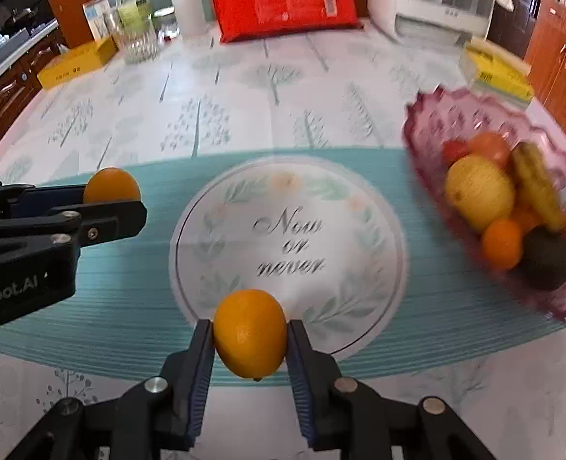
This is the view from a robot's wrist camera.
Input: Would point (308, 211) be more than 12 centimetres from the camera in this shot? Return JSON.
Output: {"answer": true}
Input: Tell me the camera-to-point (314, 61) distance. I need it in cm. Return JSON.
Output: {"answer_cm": 43.5}
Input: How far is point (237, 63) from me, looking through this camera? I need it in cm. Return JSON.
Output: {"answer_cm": 43.5}
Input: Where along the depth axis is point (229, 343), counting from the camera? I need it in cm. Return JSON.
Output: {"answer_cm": 10.3}
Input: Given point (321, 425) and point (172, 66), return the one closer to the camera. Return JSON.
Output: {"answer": "point (321, 425)"}
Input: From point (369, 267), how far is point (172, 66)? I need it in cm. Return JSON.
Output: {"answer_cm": 46.8}
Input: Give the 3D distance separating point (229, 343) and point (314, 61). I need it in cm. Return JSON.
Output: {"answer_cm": 46.7}
